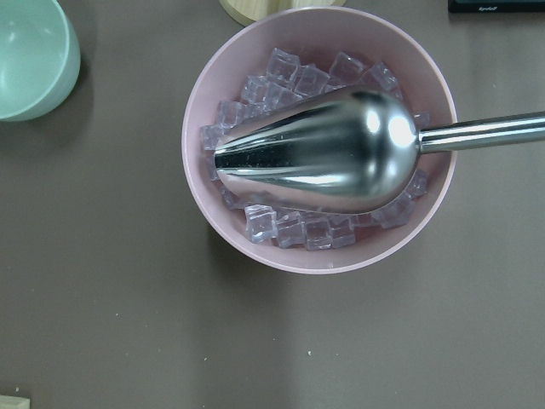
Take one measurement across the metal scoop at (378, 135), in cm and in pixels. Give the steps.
Physical span ≈ 7.9 cm
Opposite edges: (361, 88), (399, 193)
Apparent span = √((399 - 361)² + (193 - 88)²) = 112 px
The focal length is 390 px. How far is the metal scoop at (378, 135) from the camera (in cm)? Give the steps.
Distance from the camera = focal length × physical span / apparent span = 390 × 7.9 / 112 = 27.5 cm
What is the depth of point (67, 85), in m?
0.382
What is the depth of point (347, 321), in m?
0.364
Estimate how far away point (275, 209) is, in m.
0.315
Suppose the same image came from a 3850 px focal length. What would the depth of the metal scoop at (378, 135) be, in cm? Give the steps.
Distance from the camera = focal length × physical span / apparent span = 3850 × 7.9 / 112 = 271.6 cm
